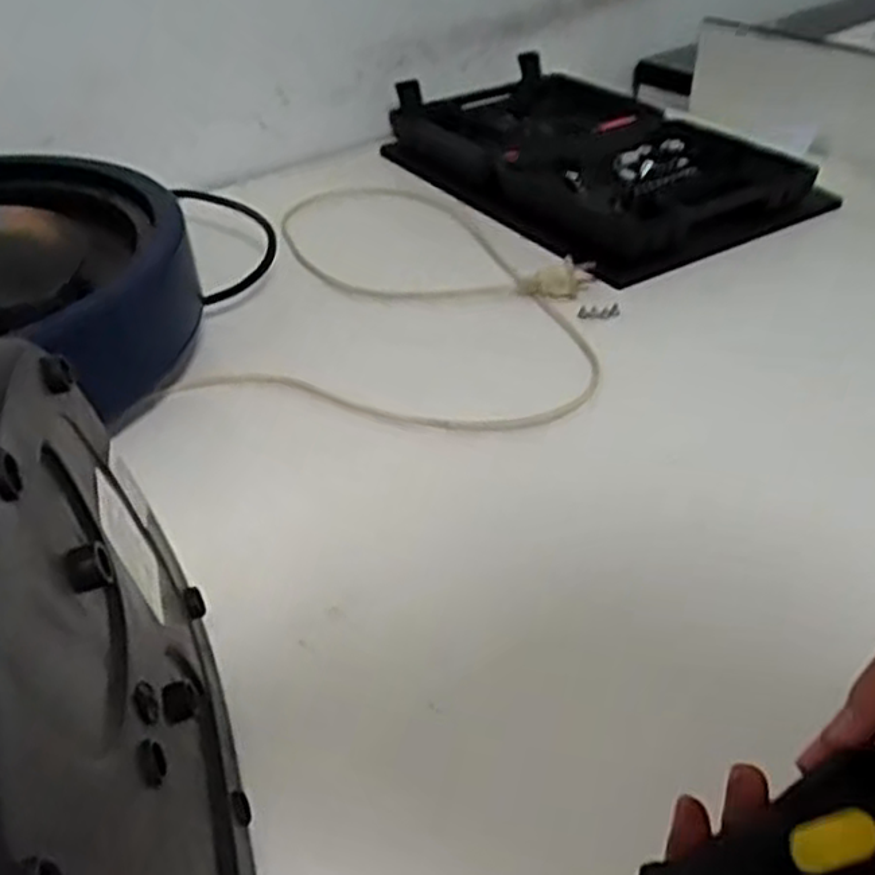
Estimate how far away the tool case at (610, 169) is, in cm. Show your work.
Endpoints: (394, 87), (765, 236)
Real size ≈ 37.0 cm
Size in the image = √((765 - 394)² + (236 - 87)²) = 400 px
Focal length ≈ 920 px
Distance from the camera = focal length × real size / size in the image = 920 × 37.0 / 400 = 85.1 cm
